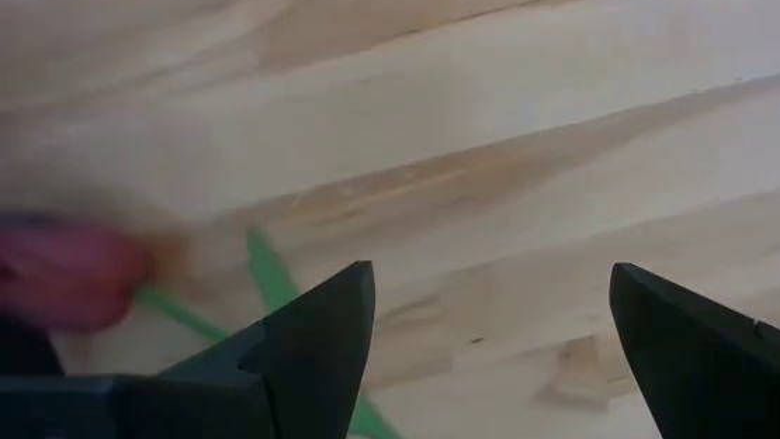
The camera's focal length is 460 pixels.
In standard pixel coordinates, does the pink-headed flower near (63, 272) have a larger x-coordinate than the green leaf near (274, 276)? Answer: No.
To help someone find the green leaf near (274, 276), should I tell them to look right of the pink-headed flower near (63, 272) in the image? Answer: Yes.
